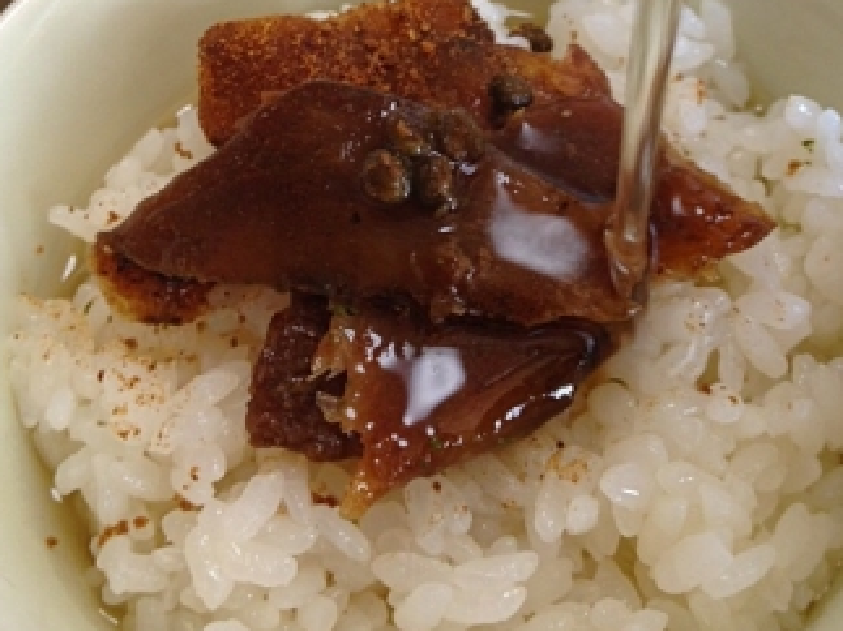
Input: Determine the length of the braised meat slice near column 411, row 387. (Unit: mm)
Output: Looks like 40 mm.
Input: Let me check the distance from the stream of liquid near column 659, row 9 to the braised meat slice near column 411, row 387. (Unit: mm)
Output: It's about 50 mm.
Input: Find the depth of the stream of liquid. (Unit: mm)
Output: It's 206 mm away.
